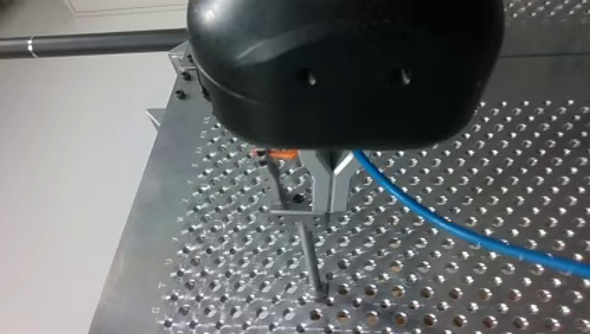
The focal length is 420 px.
sensor-to-point (166, 25) distance (mm): 1757
which farther point (75, 304) vs point (430, 157): point (75, 304)
farther target (point (24, 173), point (221, 319)): point (24, 173)
point (35, 297) camera distance (mm): 1167
depth reading for point (17, 177) (mm): 1430
